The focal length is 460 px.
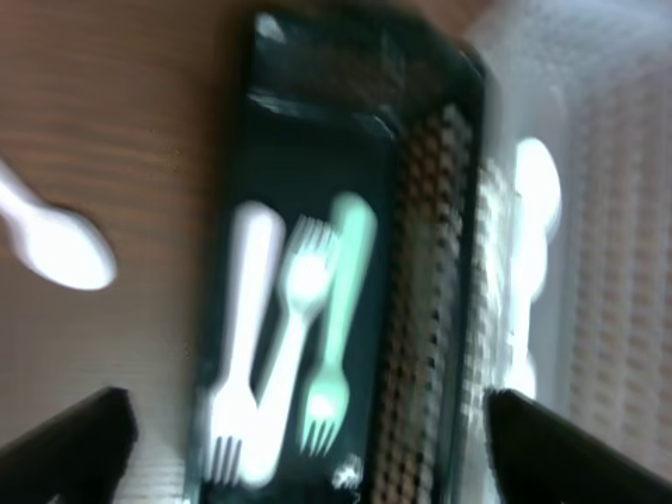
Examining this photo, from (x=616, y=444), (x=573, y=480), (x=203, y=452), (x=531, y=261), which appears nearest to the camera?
(x=573, y=480)

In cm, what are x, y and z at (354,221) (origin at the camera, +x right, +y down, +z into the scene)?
(1.1, -1.9, 29.3)

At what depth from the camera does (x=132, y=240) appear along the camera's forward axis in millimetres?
255

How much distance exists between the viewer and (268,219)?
275mm

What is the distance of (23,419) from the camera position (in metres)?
0.24

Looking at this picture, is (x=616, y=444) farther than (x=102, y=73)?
Yes

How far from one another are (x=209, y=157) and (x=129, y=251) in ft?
0.24

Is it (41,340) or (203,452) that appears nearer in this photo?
(41,340)

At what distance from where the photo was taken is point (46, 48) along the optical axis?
241 millimetres

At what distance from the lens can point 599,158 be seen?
35.9cm

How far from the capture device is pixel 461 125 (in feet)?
0.81

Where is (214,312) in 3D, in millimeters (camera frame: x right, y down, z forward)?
(-73, 37, 269)

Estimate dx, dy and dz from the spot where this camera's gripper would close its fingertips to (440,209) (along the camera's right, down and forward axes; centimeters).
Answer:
(6.6, -5.8, 16.6)

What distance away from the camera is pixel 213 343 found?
0.27 meters

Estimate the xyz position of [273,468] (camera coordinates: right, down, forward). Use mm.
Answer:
(-39, 133, 277)

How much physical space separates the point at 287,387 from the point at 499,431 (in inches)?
8.05

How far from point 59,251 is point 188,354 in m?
0.09

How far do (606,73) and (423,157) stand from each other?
194 mm

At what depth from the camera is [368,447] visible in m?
0.29

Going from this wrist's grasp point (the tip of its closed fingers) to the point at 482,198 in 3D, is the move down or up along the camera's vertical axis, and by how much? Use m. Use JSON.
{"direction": "up", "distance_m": 0.061}

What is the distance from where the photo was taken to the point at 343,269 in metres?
0.29

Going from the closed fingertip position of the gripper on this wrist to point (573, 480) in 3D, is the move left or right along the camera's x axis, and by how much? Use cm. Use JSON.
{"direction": "right", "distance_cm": 4.2}

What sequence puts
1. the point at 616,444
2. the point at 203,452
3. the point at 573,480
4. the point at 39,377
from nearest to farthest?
1. the point at 573,480
2. the point at 39,377
3. the point at 203,452
4. the point at 616,444

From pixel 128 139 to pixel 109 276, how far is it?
0.261 feet

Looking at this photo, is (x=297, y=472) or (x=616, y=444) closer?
(x=297, y=472)

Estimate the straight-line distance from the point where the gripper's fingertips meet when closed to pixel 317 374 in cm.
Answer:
19.5
